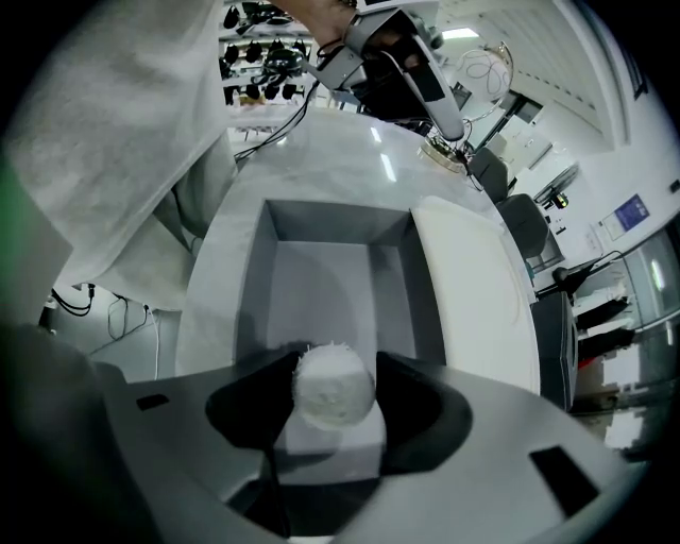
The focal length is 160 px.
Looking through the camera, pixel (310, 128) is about 0.289 meters away.
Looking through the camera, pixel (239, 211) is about 0.164 meters away.
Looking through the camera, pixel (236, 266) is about 0.141 meters away.
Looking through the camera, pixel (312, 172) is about 0.217 meters away.
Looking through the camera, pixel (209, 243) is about 0.142 meters away.
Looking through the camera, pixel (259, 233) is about 0.166 meters away.
